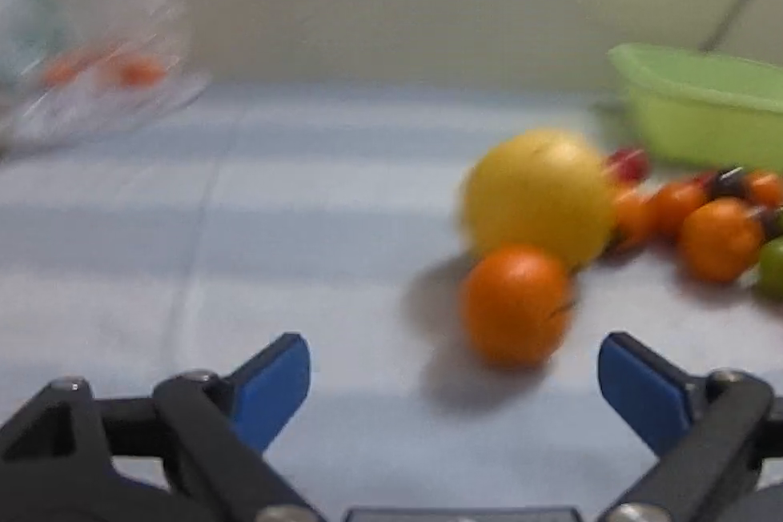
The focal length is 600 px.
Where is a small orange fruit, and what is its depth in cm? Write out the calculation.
Pixel: (517, 299)
Endpoints: (517, 246), (517, 367)
Size in pixels = 367 - 246 = 121 px
Physical size ~ 4.5 cm
Depth = focal length * physical size / size in pixels = 600 * 4.5 / 121 = 22.3 cm
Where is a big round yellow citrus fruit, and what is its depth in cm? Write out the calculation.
Pixel: (544, 191)
Endpoints: (462, 186), (612, 205)
Size in pixels = sqrt((612 - 462)**2 + (205 - 186)**2) = 151 px
Physical size ~ 6.3 cm
Depth = focal length * physical size / size in pixels = 600 * 6.3 / 151 = 25.0 cm
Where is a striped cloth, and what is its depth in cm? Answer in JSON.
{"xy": [130, 260], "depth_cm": 25.5}
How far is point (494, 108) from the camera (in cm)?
49.2
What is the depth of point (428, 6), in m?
0.512
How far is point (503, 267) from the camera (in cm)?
21.2
